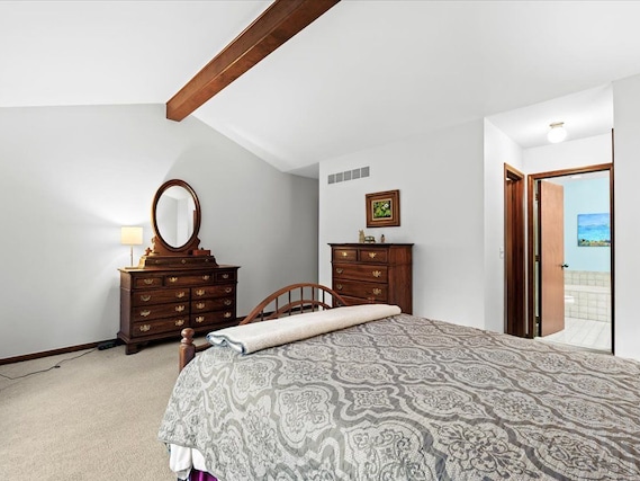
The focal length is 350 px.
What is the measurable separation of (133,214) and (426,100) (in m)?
3.67

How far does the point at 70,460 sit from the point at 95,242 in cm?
273

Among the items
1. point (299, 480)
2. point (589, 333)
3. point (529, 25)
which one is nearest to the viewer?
point (299, 480)

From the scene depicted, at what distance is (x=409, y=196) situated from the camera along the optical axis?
4.19 m

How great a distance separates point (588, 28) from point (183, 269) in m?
4.28

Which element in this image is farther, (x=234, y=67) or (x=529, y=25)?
(x=234, y=67)

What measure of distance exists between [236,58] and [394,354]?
9.56 feet

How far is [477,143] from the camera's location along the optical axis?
360 centimetres

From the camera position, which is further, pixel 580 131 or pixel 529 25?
pixel 580 131

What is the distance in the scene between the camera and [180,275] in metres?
4.11

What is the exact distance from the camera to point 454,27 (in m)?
2.67

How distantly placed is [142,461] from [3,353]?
2.69 metres

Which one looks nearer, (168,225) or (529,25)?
(529,25)

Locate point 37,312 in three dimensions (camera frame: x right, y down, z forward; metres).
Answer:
(-3.02, 0.77, 3.62)

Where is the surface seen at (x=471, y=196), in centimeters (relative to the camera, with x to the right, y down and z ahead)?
(157, -45, 363)

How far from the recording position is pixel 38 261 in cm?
363

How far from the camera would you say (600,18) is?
236 centimetres

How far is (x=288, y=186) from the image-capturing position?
6.06m

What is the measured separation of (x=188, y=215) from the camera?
186 inches

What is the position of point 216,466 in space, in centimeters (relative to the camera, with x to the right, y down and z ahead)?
(-39, 86, 130)

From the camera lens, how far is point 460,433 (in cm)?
91

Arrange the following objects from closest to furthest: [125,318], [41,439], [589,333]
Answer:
[41,439]
[125,318]
[589,333]

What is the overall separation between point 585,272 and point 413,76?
17.8 feet
